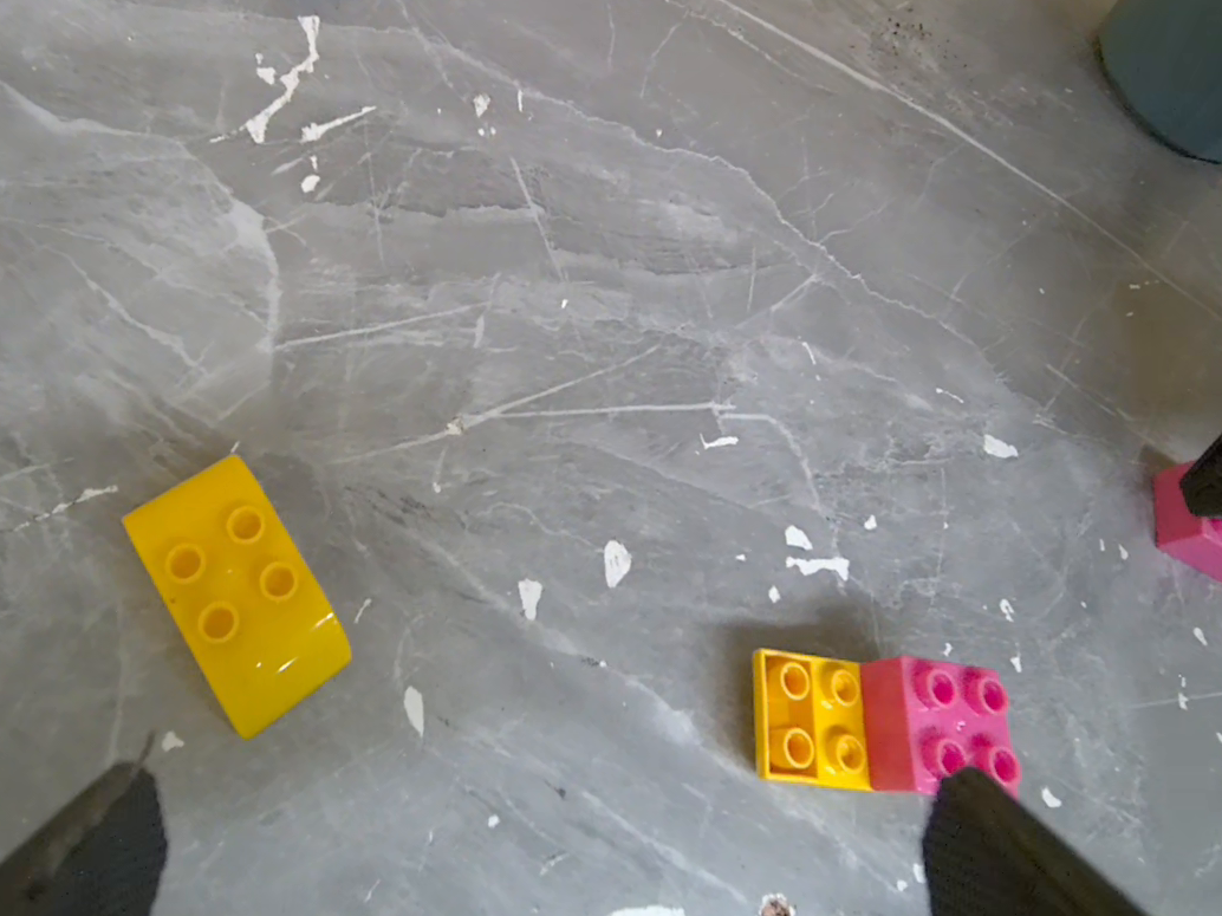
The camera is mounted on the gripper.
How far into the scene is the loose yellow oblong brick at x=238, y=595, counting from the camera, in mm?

196 mm.

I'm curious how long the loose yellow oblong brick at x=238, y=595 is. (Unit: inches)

2.4 in.

